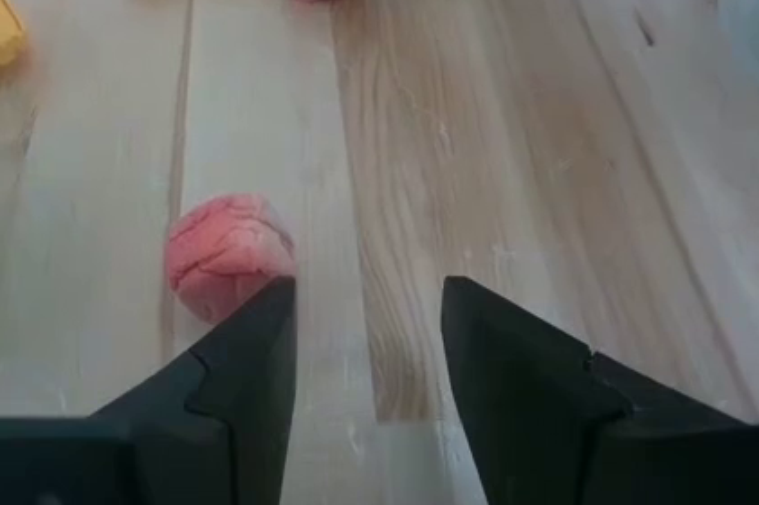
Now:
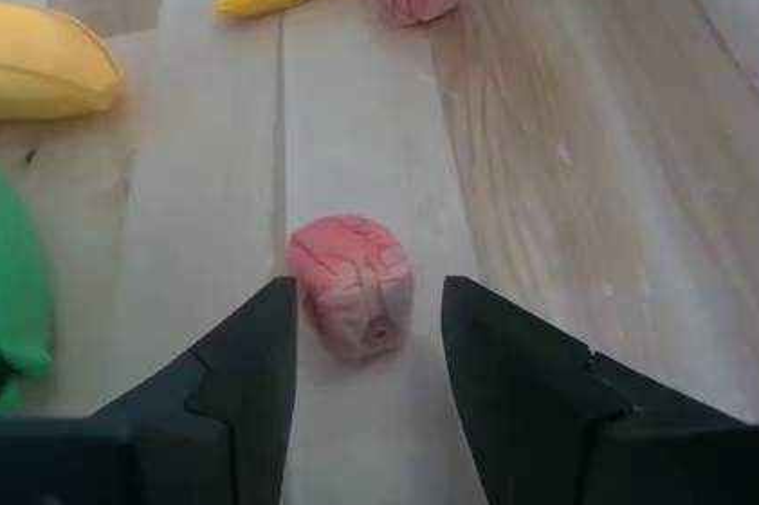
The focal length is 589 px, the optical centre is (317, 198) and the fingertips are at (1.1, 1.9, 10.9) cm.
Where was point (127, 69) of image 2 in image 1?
[29, 25]
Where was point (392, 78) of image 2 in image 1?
[293, 50]
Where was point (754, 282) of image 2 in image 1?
[590, 249]
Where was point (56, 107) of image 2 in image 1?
out of view
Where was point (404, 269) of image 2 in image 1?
[289, 236]
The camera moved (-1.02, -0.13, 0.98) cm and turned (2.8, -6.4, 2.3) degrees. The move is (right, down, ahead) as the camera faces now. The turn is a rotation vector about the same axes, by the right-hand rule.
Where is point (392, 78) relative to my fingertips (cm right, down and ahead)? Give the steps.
Match in image 1: (293, 50)
Lens distortion: small
With the camera's turn undone = (293, 50) rotated by (-2.8, 6.4, -2.3) degrees = (353, 80)
Parallax in x = 353 - 392 = -39 px
Pixels from centre = 353 - 317 = 36 px
Depth = (focal length * move right - pixels from centre * move ahead) / parallax = (589 * (-1.02) - 36 * 0.98) / (-39) = (-600.78 - 35.28) / (-39) = -636.06 / (-39) = 16.3 cm
Right of the camera = (x - centre x) * depth / focal length = (392 - 317) * 16.3 / 589 = 2.1 cm
Down from the camera = (y - centre y) * depth / focal length = (78 - 198) * 16.3 / 589 = -3.3 cm
Offset = (right, down, depth) - fingertips = (2.1, -3.3, 16.3) - (1.1, 1.9, 10.9) = (1.0, -5.2, 5.4) cm
Between the fingers? no
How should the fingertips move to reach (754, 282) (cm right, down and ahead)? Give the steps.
Match in image 1: (590, 249)
Lens distortion: small
With the camera's turn undone = (590, 249) rotated by (-2.8, 6.4, -2.3) degrees = (679, 269)
Parallax in x = 679 - 754 = -75 px
Pixels from centre = 679 - 317 = 362 px
Depth = (focal length * move right - pixels from centre * move ahead) / parallax = (589 * (-1.02) - 362 * 0.98) / (-75) = (-600.78 - 354.76) / (-75) = -955.54 / (-75) = 12.7 cm
Right of the camera ~ 9.6 cm
Down from the camera ~ 1.8 cm
Offset = (right, down, depth) - fingertips = (9.6, 1.8, 12.7) - (1.1, 1.9, 10.9) = (8.5, -0.1, 1.8) cm
Between the fingers? no
